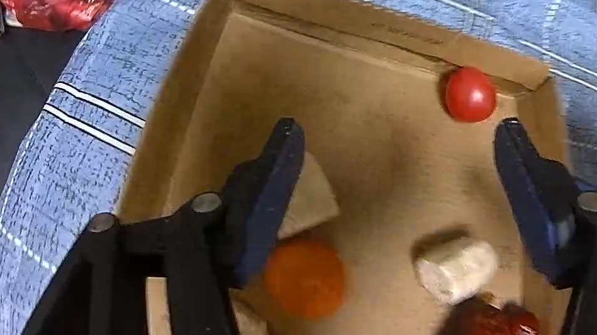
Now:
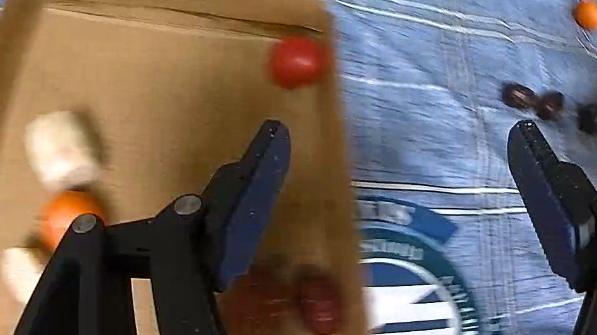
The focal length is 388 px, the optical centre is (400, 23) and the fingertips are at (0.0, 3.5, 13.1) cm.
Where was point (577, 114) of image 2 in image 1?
out of view
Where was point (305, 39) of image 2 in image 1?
[520, 96]
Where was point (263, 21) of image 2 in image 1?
[488, 74]
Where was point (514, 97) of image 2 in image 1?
out of view
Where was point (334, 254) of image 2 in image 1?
[529, 293]
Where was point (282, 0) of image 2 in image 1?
[512, 57]
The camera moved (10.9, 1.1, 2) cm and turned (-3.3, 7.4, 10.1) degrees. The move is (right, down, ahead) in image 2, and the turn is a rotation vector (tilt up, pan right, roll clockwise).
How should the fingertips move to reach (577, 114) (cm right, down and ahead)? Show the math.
In image 1: out of view, so can't triangulate
Estimated depth ≈ 29.8 cm
Right of the camera ≈ 15.0 cm
Down from the camera ≈ 7.7 cm
Offset = (right, down, depth) - fingertips = (15.0, 7.7, 29.8) - (0.0, 3.5, 13.1) = (15.0, 4.2, 16.7) cm
Between the fingers? no
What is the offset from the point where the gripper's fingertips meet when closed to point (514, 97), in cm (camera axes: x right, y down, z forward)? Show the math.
In image 1: out of view, so can't triangulate
Estimated depth ≈ 27.4 cm
Right of the camera ≈ 8.5 cm
Down from the camera ≈ 5.4 cm
Offset = (right, down, depth) - fingertips = (8.5, 5.4, 27.4) - (0.0, 3.5, 13.1) = (8.5, 1.9, 14.3) cm
Between the fingers? no
